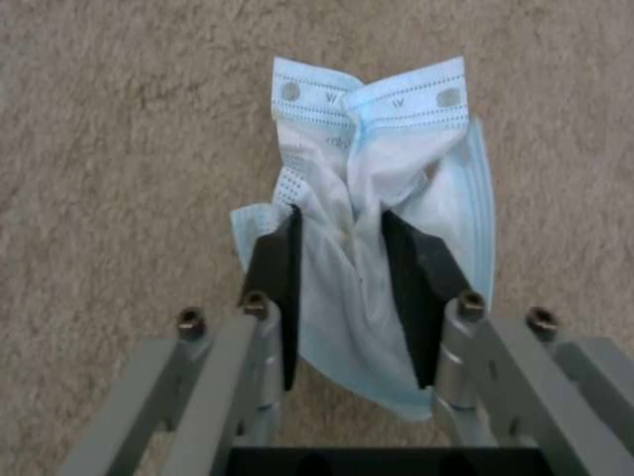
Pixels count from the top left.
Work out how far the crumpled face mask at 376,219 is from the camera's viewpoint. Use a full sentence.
In this image, the depth of the crumpled face mask at 376,219 is roughly 125 mm.
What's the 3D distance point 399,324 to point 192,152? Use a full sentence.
The direct distance between point 399,324 and point 192,152 works out to 93 mm.
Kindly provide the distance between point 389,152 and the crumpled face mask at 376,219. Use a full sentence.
The distance separating point 389,152 and the crumpled face mask at 376,219 is roughly 21 mm.
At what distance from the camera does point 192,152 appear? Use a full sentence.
The range from the camera to point 192,152 is 124 mm.
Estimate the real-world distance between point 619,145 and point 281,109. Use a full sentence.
The distance of point 619,145 from point 281,109 is about 165 mm.
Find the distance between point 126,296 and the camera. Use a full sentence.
In camera coordinates, point 126,296 has a depth of 112 mm.
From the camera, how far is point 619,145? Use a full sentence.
In camera coordinates, point 619,145 has a depth of 158 mm.
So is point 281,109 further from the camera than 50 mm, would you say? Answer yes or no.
Yes.
